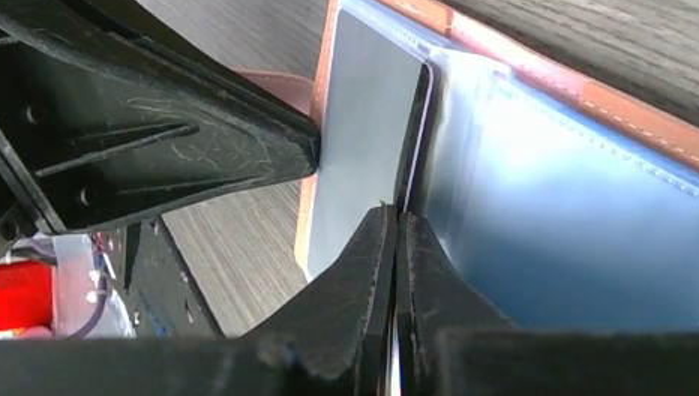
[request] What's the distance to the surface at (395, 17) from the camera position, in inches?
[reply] roughly 6.3 in
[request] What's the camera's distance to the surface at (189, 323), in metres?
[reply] roughly 0.362 m
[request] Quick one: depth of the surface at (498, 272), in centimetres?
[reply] roughly 13.4 cm
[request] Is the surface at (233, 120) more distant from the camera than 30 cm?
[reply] no
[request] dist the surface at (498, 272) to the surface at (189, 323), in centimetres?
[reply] roughly 26.1 cm
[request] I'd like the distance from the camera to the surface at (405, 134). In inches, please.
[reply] roughly 6.1 in
